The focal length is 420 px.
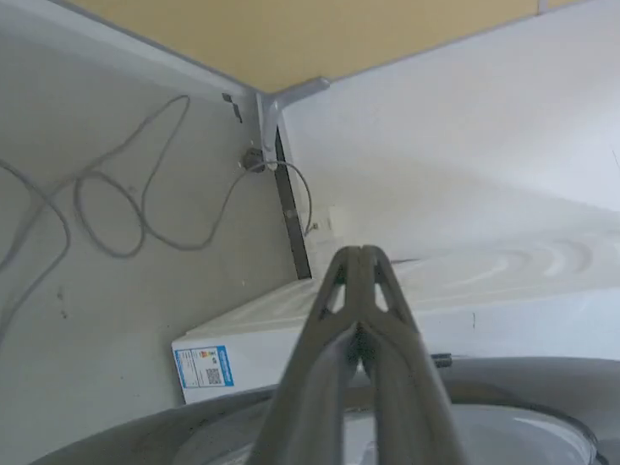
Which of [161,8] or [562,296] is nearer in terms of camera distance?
[562,296]

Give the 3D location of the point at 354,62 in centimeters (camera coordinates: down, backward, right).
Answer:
(-43.1, -105.0, 11.4)

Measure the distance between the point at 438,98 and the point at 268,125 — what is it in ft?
1.53

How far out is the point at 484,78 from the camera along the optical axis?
982 millimetres

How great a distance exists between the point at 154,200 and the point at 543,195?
86.8 cm

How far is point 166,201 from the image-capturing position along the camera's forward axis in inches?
34.83

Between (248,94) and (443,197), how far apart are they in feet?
2.03

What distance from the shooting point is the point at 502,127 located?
3.185 ft

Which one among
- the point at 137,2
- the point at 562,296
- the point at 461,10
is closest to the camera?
the point at 562,296

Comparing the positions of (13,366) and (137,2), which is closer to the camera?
(13,366)

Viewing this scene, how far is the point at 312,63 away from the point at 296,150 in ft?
0.94

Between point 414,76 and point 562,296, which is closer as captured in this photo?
point 562,296

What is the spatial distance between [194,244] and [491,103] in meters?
0.77

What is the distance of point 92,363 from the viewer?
2.228ft

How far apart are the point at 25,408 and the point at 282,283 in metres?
0.67

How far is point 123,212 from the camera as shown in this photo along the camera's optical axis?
795mm

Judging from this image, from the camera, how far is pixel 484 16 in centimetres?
89.0

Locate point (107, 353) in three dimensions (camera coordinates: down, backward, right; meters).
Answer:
(0.195, -0.706, -0.320)

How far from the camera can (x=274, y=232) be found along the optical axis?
3.946 ft

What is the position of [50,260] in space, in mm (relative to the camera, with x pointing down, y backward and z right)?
(42, -662, -381)

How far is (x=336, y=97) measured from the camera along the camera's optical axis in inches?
46.16

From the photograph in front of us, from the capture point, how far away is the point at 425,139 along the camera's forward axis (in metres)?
1.06

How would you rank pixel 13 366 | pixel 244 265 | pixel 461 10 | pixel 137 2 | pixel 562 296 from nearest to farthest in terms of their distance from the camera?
pixel 562 296 < pixel 13 366 < pixel 137 2 < pixel 461 10 < pixel 244 265
